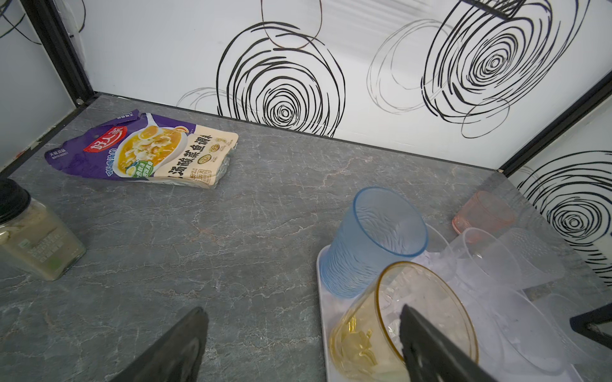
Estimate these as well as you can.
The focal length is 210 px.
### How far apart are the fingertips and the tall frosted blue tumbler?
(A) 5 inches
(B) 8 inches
(A)

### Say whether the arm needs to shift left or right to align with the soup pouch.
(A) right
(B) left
(B)

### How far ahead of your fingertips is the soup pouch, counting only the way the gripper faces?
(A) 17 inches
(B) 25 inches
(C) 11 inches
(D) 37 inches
(C)

